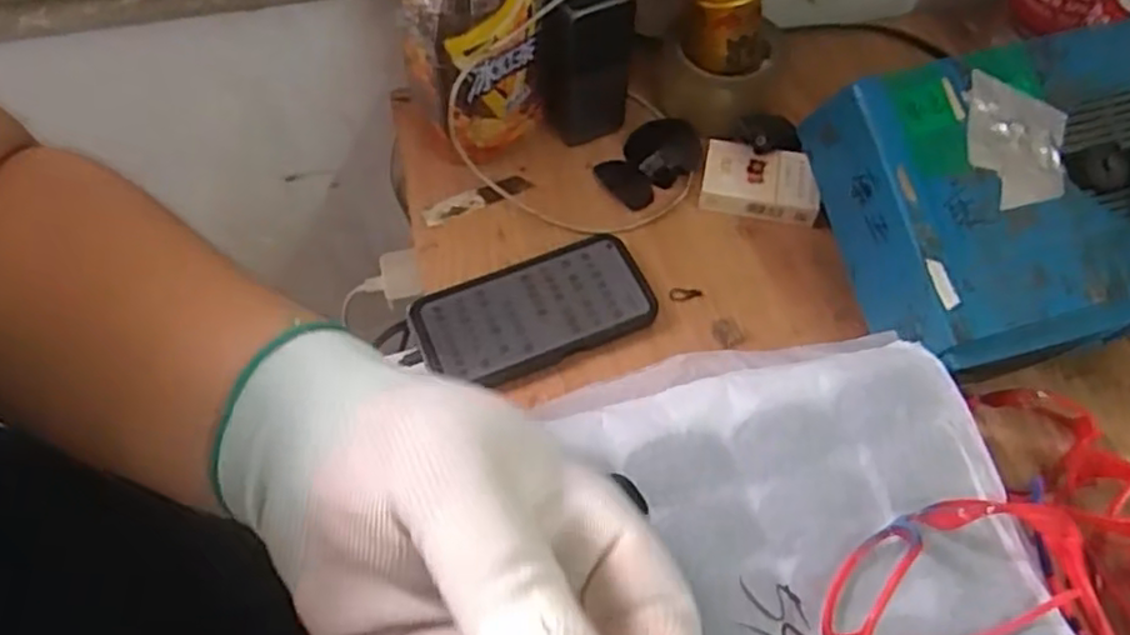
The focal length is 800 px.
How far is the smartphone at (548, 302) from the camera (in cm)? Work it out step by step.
Edge pixels: (421, 356), (644, 276)
Physical size across the view ≈ 16.4 cm
Size in pixels = √((644 − 421)² + (356 − 276)²) = 237 px
Distance = focal length × physical size / size in pixels = 800 × 16.4 / 237 = 55.4 cm
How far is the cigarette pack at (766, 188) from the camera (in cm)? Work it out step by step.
Edge pixels: (702, 175), (819, 194)
Physical size across the view ≈ 9.2 cm
Size in pixels = √((819 − 702)² + (194 − 175)²) = 119 px
Distance = focal length × physical size / size in pixels = 800 × 9.2 / 119 = 61.8 cm
